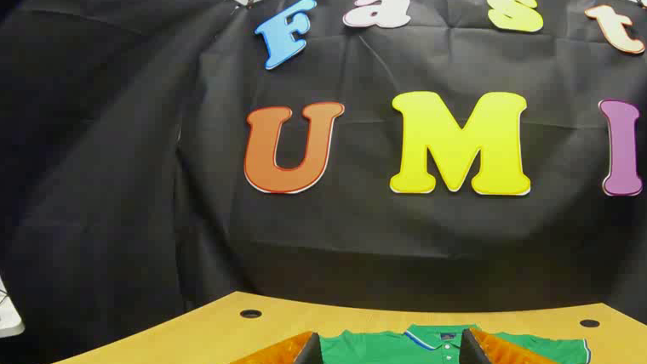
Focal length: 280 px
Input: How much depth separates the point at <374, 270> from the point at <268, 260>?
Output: 10.1 centimeters
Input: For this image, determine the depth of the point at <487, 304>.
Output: 51.5 centimeters
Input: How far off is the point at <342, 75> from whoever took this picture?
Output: 71.1 centimeters
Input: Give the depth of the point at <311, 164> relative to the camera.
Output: 71.0 centimeters
